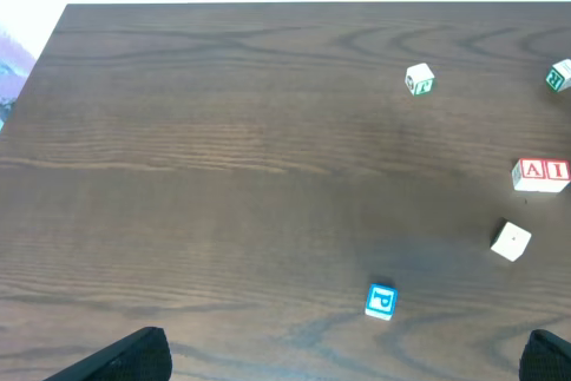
what depth is the white block located at (510,242) at
In centimetres, please. Digits only.
44.2
Check whether the white block located at (510,242) lies right of the TCP. True or false?
True
